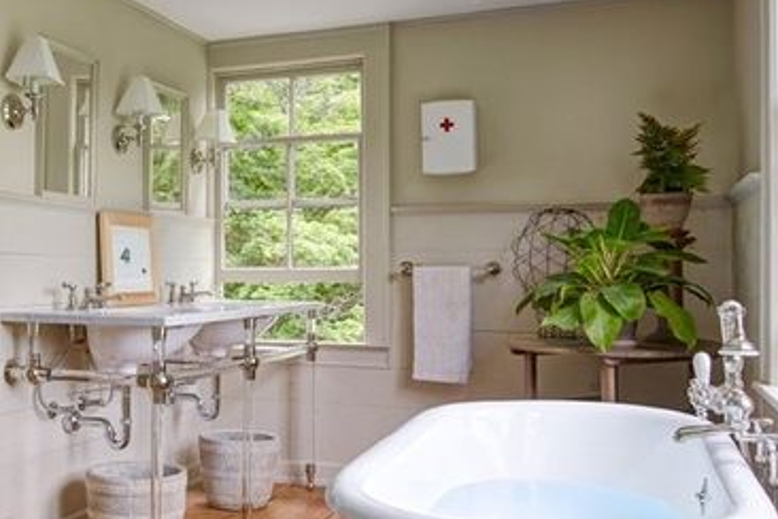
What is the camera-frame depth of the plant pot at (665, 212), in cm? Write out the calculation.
Edges: (637, 200), (693, 200)
True span across the view ≈ 21.0 cm
Span in the image = 693 − 637 = 56 px
Focal length ≈ 790 px
Distance = focal length × true span ÷ span in the image = 790 × 21.0 ÷ 56 = 296.2 cm
